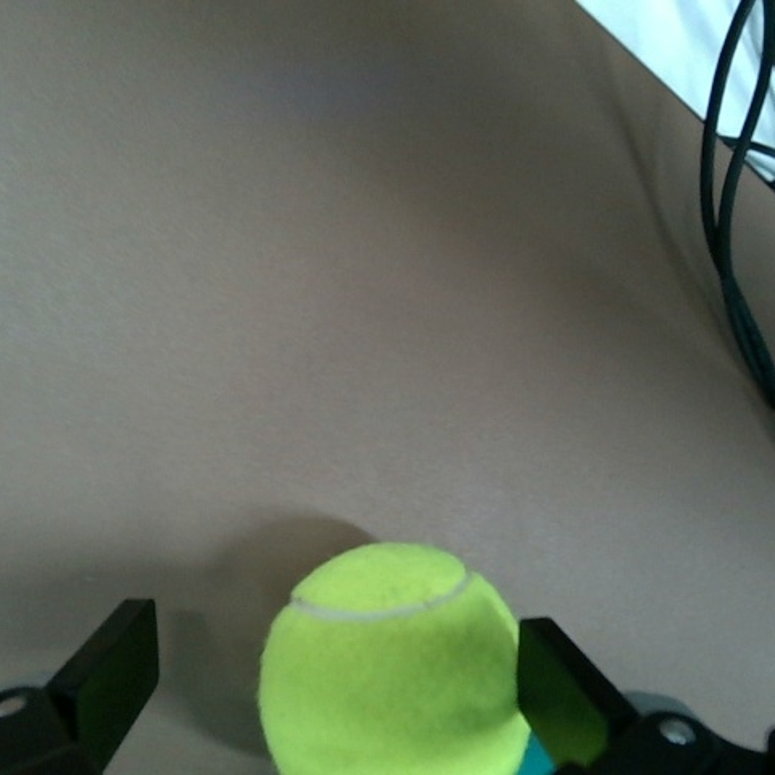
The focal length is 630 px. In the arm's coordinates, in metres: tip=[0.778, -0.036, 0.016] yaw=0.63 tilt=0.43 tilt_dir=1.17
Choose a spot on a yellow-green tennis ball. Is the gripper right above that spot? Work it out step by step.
Yellow-green tennis ball: at (388, 662)
Going straight down, the gripper lands at: (345, 617)
Offset right in the image ≈ 0.000 m
Offset up in the image ≈ -0.004 m
Image right, in the arm's axes = (cos(yaw), sin(yaw)) = (cos(0.63), sin(0.63)) = (0.808, 0.589)
Image up, in the arm's axes = (-sin(yaw), cos(yaw)) = (-0.589, 0.808)
Move = offset right · image right + offset up · image up = 0.000 · (0.808, 0.589) + (-0.004) · (-0.589, 0.808) = (0.002, -0.003) m
New position = tip + move = (0.778, -0.036) + (0.002, -0.003) = (0.780, -0.039) m
Length of the move = √(0.002² + (-0.003)²) = 0.004 m
Lined up (within 0.02 m)? 0.004 < 0.02, so yes
